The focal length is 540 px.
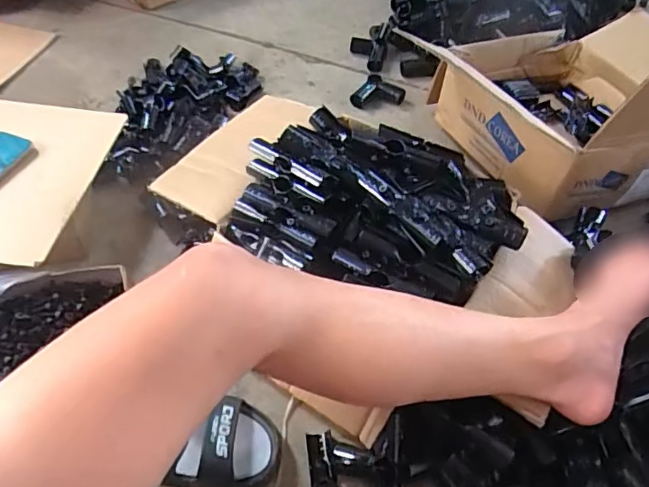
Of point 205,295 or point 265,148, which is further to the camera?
point 265,148

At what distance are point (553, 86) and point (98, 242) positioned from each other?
2.879ft

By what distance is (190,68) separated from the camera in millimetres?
1018

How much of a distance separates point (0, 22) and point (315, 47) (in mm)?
729

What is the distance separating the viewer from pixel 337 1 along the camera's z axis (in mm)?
1286

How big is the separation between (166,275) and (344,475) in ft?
1.097

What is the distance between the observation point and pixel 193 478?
0.621 m

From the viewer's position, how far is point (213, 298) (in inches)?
18.63

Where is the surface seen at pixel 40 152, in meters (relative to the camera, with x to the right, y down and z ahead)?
(-0.436, -0.140, 0.829)

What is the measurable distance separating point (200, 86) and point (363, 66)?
0.340m

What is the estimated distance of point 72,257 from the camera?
2.620 feet

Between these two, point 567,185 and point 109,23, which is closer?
point 567,185

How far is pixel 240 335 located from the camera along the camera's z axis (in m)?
0.472

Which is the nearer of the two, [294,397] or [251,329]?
[251,329]

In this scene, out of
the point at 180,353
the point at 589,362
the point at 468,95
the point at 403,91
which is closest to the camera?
the point at 180,353

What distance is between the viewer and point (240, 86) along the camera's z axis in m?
1.028

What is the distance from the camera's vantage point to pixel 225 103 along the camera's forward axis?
1.013 metres

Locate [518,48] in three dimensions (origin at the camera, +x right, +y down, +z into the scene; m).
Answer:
(0.365, -0.365, 0.988)

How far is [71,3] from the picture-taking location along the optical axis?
1282 mm

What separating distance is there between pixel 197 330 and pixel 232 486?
253 mm

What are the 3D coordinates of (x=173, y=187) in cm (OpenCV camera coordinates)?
(-21.2, -7.9, 75.4)

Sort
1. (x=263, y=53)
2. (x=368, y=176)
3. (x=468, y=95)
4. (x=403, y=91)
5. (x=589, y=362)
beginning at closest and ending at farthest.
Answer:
(x=589, y=362)
(x=368, y=176)
(x=468, y=95)
(x=403, y=91)
(x=263, y=53)

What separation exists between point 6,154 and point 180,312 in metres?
0.528
